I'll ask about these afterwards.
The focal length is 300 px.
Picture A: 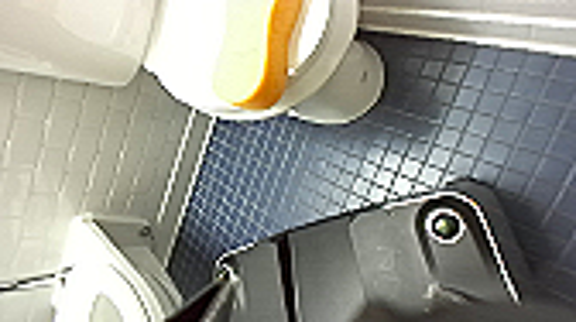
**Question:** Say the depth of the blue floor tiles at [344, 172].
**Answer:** 92.7 centimetres

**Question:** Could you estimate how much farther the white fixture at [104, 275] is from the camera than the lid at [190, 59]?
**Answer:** 15.5 centimetres

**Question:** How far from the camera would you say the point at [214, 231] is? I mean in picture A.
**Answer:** 126.0 centimetres

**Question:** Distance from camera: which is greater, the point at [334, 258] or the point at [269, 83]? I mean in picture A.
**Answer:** The point at [334, 258]

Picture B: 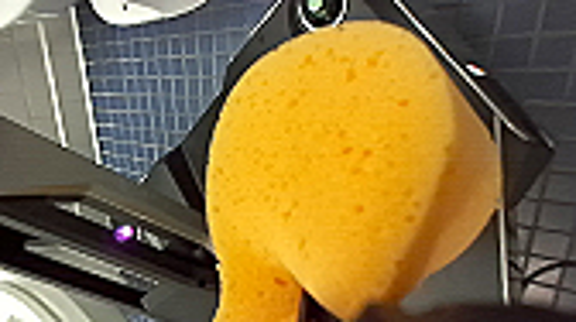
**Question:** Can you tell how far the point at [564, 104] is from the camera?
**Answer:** 45.1 centimetres

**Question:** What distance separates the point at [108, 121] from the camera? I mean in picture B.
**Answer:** 105.2 centimetres

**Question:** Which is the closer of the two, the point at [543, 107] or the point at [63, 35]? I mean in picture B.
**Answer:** The point at [543, 107]

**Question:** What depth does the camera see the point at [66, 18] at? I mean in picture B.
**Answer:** 99.1 centimetres

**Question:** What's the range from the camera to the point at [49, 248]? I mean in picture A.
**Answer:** 100.4 centimetres

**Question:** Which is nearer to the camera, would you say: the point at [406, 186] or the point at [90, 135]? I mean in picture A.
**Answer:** The point at [406, 186]

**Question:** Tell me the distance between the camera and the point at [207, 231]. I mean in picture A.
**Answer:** 128.8 centimetres

